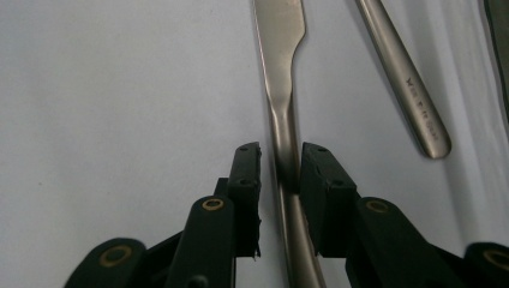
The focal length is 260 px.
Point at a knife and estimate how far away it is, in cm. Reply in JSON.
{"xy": [419, 111], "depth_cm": 11.2}
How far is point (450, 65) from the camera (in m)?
0.113
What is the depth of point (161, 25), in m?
0.113
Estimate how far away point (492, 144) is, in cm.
11.5
